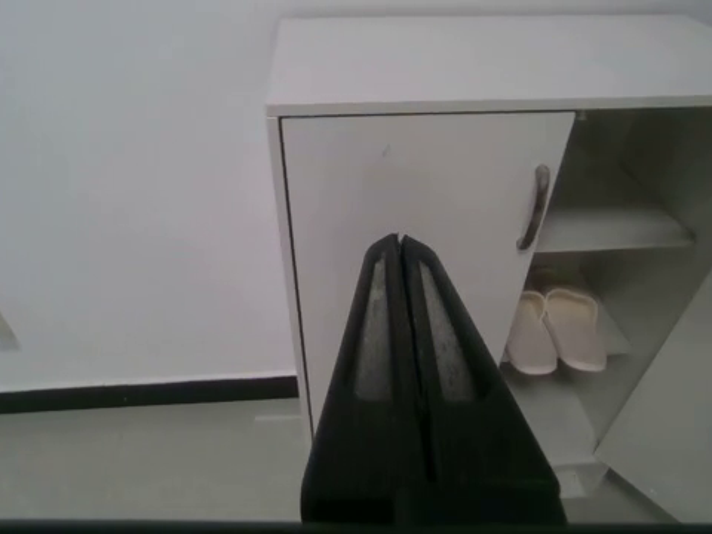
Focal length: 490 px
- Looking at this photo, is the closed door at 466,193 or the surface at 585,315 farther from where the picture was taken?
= surface at 585,315
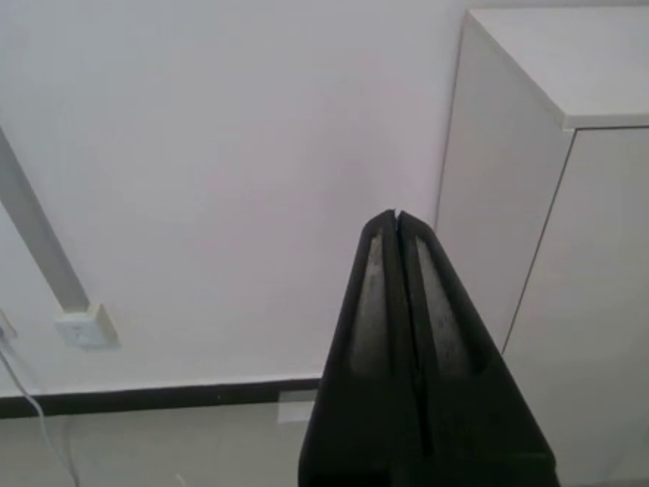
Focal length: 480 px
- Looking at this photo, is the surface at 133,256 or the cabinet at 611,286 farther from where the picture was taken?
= surface at 133,256
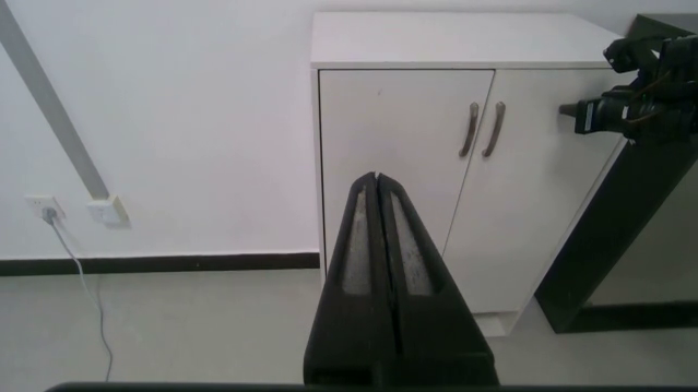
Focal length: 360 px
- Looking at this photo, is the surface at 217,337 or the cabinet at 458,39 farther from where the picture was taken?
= surface at 217,337
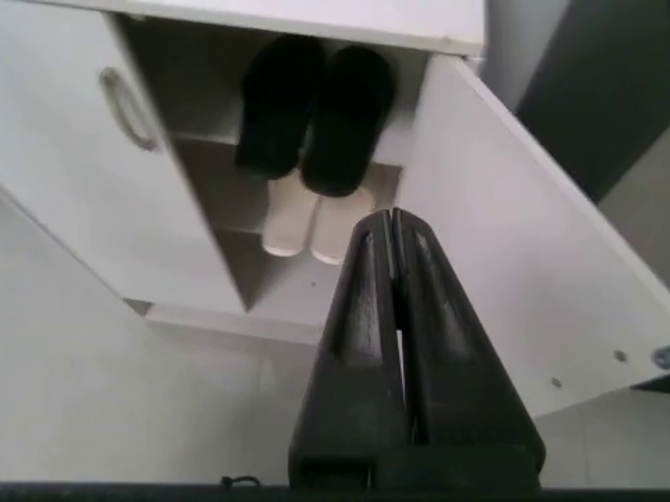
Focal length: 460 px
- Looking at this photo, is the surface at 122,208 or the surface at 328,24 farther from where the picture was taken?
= surface at 122,208
